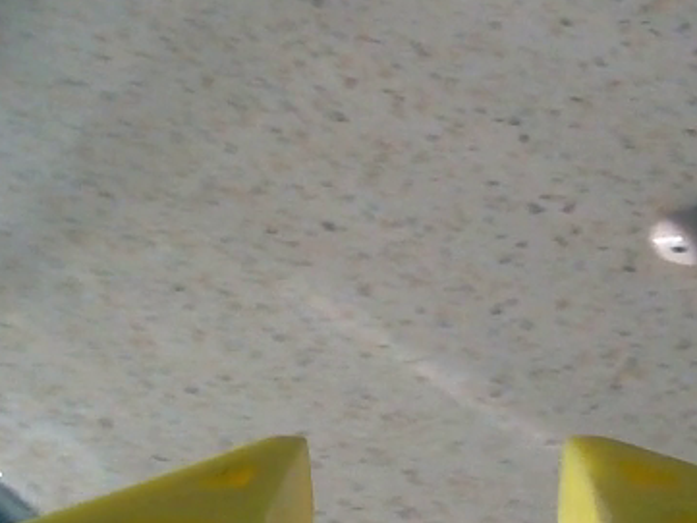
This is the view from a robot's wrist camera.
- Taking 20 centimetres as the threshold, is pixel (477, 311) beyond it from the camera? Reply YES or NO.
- YES
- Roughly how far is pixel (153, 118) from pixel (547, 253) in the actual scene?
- 15.2 centimetres
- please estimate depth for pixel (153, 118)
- 28.2 centimetres
